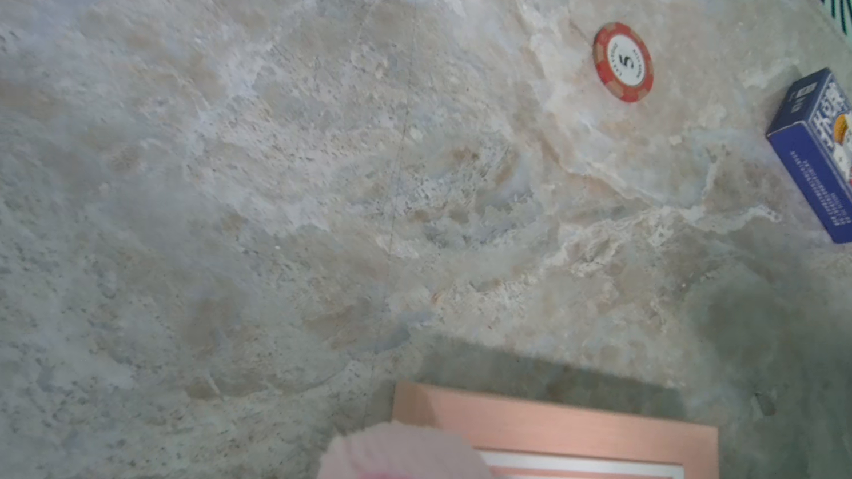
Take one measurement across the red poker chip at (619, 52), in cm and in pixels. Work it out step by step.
Physical size ≈ 4.1 cm
Edge pixels: (610, 22), (635, 102)
Apparent size = √((635 − 610)² + (102 − 22)²) = 84 px
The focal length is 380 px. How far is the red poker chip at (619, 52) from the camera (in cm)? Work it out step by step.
Distance from the camera = focal length × physical size ÷ apparent size = 380 × 4.1 ÷ 84 = 18.5 cm
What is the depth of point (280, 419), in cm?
12.2
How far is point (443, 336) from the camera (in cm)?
14.6
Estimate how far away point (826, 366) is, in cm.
23.5
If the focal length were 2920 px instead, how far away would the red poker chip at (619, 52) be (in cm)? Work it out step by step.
Distance from the camera = focal length × physical size ÷ apparent size = 2920 × 4.1 ÷ 84 = 142.5 cm
